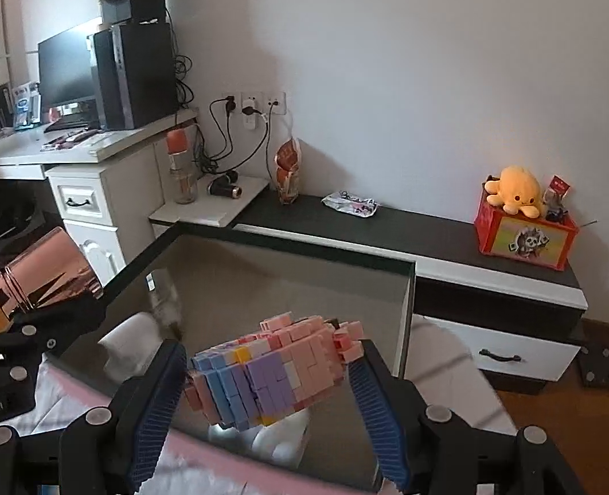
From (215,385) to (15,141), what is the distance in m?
1.85

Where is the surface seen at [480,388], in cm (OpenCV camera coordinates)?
(16.5, 12.6, 27.8)

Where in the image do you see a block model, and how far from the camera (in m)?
[272,371], 0.089 m

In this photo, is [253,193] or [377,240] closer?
[377,240]

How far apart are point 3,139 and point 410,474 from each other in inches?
86.05

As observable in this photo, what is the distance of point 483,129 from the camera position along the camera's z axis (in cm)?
103.2

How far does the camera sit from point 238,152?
1.33 meters

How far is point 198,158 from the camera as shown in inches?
53.18

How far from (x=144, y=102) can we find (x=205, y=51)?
0.32 metres

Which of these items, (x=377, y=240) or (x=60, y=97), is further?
(x=60, y=97)

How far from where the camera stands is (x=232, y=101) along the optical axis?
48.51 inches

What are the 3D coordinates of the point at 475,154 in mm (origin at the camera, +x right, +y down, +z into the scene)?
(592, -319, 1083)

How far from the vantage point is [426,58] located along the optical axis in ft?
3.20

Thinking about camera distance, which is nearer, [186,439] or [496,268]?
[186,439]

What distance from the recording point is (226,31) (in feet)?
3.61

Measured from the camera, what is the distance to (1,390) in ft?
0.27

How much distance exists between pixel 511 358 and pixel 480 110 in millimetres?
804

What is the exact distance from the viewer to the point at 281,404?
8.7 centimetres
